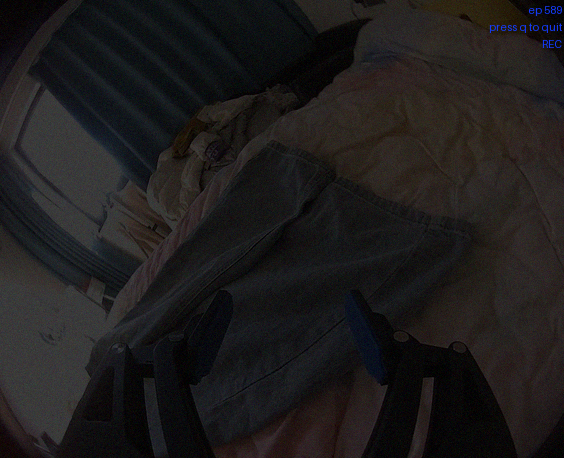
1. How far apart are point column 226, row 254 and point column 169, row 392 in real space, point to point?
29.8 centimetres
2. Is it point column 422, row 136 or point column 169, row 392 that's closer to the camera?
point column 169, row 392
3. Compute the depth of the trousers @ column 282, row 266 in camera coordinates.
28.8 centimetres
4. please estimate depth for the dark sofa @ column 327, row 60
68.9 centimetres
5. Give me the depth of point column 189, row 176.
92.7 centimetres
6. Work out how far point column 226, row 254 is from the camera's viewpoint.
33.7 centimetres
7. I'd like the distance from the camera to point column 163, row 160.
114.6 centimetres
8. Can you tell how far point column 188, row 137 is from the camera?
88.9 centimetres
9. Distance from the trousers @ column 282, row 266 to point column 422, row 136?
29.0 centimetres
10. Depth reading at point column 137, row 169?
114.4 centimetres
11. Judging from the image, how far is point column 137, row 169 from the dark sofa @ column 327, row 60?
130.7 centimetres
